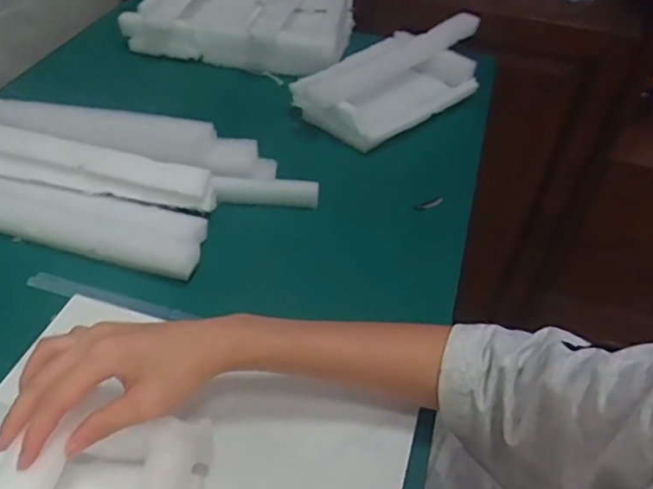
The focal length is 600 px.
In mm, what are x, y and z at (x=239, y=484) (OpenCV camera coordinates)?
(-57, 157, 390)

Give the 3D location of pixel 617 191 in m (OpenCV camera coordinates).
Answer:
(0.504, -0.092, 1.040)

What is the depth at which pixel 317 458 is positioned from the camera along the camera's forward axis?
412 mm

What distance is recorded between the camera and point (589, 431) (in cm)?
32.3

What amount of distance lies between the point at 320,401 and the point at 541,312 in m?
0.959

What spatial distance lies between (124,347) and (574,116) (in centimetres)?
89.7

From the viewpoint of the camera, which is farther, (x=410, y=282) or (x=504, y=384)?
(x=410, y=282)

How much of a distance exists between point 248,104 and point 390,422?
1.468 ft

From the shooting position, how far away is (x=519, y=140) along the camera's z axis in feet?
3.448

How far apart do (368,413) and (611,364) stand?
181mm

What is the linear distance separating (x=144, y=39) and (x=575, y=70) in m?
0.654

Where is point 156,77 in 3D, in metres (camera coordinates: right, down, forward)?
(-0.223, -0.219, 0.774)

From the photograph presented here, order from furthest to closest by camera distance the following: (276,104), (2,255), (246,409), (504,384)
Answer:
(276,104)
(2,255)
(246,409)
(504,384)

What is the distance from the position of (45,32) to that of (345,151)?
0.507 metres

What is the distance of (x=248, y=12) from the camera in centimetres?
88.5

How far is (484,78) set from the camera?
2.539 feet

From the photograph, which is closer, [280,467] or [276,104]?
[280,467]

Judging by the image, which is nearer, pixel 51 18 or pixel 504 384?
pixel 504 384

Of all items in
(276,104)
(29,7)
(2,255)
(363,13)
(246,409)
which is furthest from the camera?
(363,13)

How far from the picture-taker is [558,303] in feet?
4.109

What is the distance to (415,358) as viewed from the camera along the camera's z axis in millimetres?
393

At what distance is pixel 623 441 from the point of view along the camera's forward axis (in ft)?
0.943

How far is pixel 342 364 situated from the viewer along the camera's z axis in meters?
0.378
